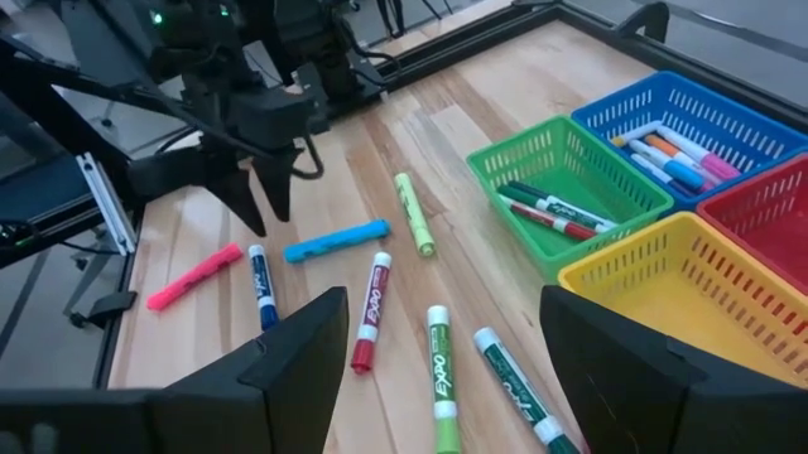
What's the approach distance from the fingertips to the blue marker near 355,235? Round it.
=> Approximately 0.32 metres.
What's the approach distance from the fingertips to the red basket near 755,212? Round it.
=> Approximately 0.21 metres.
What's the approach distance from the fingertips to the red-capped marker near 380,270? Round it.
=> Approximately 0.27 metres.
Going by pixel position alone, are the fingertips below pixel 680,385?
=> No.
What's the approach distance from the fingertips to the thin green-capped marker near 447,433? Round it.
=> Approximately 0.12 metres.
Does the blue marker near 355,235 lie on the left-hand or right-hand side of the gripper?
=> Pretty sure it's left.
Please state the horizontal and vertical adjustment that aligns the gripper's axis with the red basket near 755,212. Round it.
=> The in-plane displacement from the gripper axis to the red basket near 755,212 amounts to 0.26 metres right and 0.04 metres down.
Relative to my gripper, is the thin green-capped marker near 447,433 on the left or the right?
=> right
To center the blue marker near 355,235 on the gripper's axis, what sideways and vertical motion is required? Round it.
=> Aligning the claw with the blue marker near 355,235 in the tool frame takes 0.07 metres left and 0.11 metres down.
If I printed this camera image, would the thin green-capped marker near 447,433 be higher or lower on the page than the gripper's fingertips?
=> In the camera image, the thin green-capped marker near 447,433 appears lower than the gripper's fingertips.
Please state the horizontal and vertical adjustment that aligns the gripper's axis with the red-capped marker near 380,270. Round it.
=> It's 0.04 metres left and 0.12 metres down in the gripper's frame.
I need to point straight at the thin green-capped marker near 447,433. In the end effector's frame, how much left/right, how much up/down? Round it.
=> Move 0.02 metres right and 0.18 metres down.
